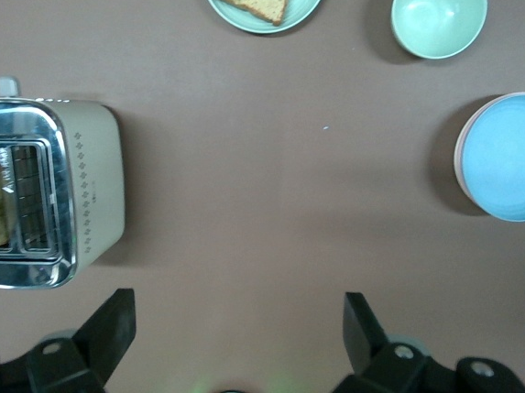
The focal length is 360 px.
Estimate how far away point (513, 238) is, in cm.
61.8
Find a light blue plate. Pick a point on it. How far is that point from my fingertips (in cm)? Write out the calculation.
Where the fingertips would meet: at (239, 311), depth ≈ 16.4 cm
Light blue plate: at (507, 146), depth ≈ 58.2 cm
Ahead = object depth − fingertip depth = 58.2 − 16.4 = 41.8 cm
Right of the fingertips ≈ 41.5 cm
Down from the fingertips ≈ -11.4 cm
Distance = √(ahead² + right² + down²) = √(41.8² + 41.5² + (-11.4)²) = 60.0 cm
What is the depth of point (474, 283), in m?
0.63
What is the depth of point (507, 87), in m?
0.58
